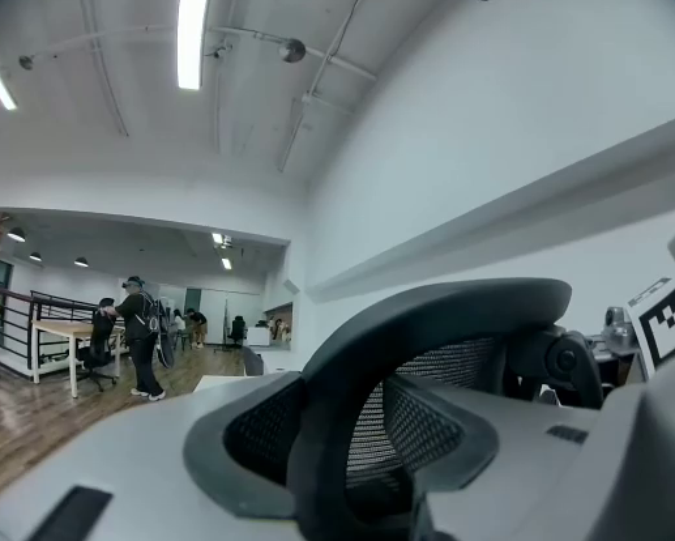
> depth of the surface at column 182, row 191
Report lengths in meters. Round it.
The range from the camera to the surface at column 182, row 191 is 2.0 m.
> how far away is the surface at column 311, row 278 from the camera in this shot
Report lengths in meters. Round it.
The surface at column 311, row 278 is at a depth of 2.0 m.
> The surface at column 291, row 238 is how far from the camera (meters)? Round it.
Measured from the camera, the surface at column 291, row 238 is 2.4 m away.
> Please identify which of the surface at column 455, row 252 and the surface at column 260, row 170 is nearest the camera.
Of the surface at column 455, row 252 and the surface at column 260, row 170, the shallower in depth is the surface at column 455, row 252.
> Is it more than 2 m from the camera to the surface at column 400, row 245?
Nope
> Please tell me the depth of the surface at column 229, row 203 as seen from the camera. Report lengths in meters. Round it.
The surface at column 229, row 203 lies at roughly 2.2 m from the camera.
